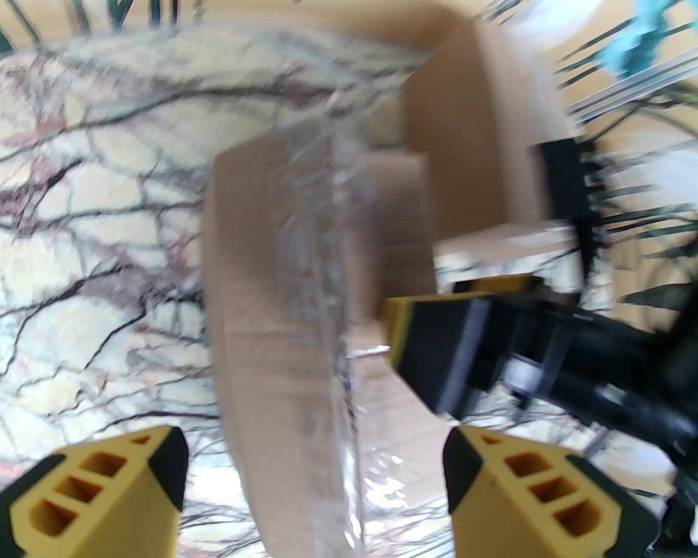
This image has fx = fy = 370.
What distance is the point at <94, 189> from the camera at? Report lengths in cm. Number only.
30.2
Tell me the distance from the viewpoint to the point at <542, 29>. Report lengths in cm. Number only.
37.6
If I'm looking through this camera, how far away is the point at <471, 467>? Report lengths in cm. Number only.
7.4
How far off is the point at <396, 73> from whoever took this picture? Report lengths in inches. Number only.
16.8
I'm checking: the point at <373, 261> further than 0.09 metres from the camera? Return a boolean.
true
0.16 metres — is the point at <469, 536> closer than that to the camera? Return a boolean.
true
